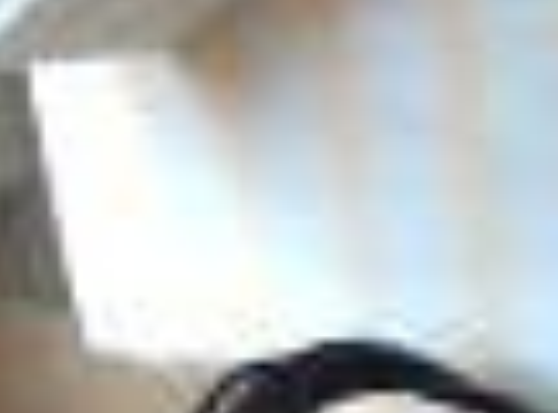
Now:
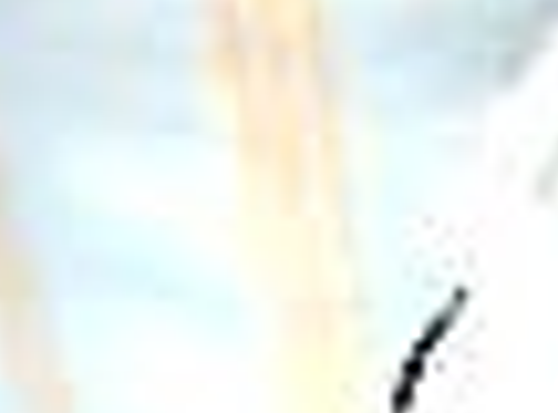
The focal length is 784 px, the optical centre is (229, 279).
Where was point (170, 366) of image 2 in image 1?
[554, 214]
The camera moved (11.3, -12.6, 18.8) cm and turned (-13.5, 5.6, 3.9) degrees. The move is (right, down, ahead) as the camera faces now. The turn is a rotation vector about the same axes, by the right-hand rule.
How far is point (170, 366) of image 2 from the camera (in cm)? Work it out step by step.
Same point in image 1: (554, 214)
Lens distortion: too large to triangulate
Depth by eye ~ 13.0 cm
